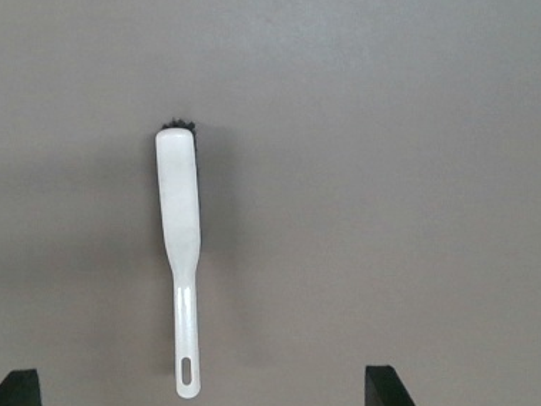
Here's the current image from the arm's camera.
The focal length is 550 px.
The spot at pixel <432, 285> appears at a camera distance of 65.0 cm.
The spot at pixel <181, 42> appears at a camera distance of 56.7 cm.
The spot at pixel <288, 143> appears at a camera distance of 60.0 cm.
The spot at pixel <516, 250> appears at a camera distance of 64.6 cm.
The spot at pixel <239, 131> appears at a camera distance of 59.4 cm.
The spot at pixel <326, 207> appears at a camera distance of 62.0 cm.
